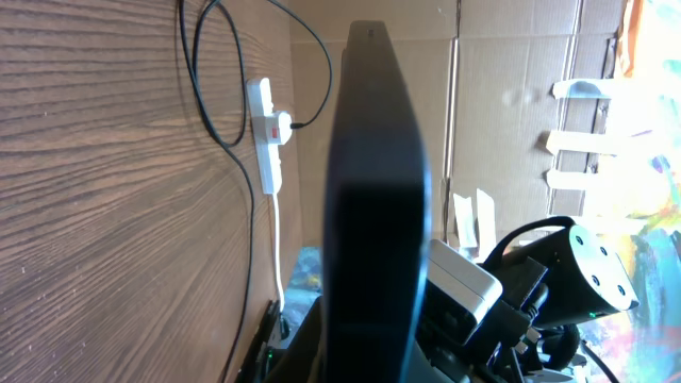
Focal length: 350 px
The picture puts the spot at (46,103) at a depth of 8 inches.
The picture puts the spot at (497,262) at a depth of 10 inches.
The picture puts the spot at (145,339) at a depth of 11 inches.
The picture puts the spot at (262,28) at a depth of 25 inches.
